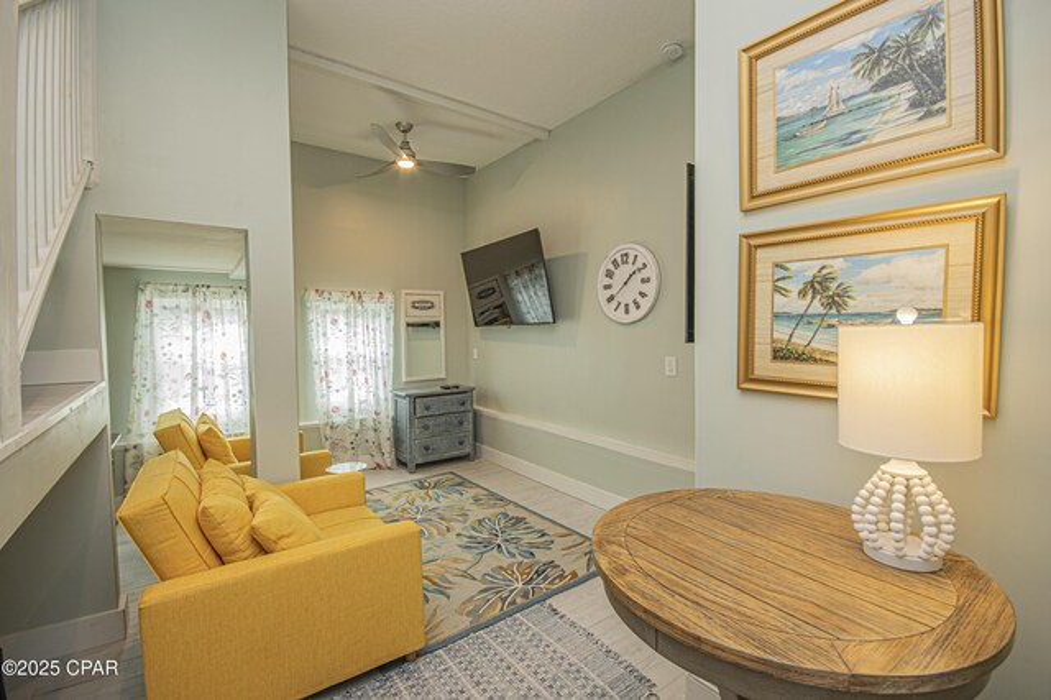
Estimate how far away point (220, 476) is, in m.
2.14
